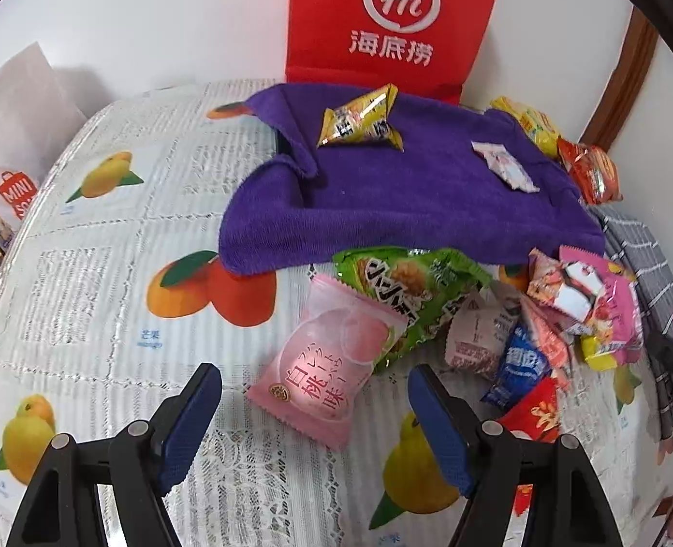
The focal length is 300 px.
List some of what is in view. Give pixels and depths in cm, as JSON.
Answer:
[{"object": "purple towel", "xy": [416, 196], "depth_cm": 23.6}, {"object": "small white packet", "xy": [506, 171], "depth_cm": 27.5}, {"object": "yellow snack packet", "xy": [360, 118], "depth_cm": 23.3}, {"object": "green bag", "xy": [411, 298], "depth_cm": 14.7}, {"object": "pink peach packet", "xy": [324, 370], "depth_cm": 13.6}, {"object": "fruit-print tablecloth", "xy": [101, 293], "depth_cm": 15.0}]

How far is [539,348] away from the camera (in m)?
0.160

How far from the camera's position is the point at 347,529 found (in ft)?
0.340

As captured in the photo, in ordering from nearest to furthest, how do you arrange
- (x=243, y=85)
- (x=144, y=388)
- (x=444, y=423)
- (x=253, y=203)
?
(x=444, y=423)
(x=144, y=388)
(x=253, y=203)
(x=243, y=85)

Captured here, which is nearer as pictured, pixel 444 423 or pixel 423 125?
pixel 444 423

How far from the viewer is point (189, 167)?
8.84 inches

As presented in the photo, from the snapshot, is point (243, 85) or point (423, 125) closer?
point (423, 125)

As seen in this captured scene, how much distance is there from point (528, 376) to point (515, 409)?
0.072 feet

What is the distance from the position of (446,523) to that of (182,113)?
17.30 inches

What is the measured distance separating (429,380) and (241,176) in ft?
0.673

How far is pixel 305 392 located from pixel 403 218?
0.365 feet

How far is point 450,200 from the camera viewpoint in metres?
0.241

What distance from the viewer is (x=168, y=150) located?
0.774 feet

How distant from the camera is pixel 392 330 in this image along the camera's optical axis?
146mm

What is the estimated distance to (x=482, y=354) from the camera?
148 millimetres

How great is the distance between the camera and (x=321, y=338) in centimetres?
14.3

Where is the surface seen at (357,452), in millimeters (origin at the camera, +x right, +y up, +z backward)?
(12, -89, -130)

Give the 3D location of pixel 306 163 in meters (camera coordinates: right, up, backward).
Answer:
(-0.021, 0.080, -0.205)
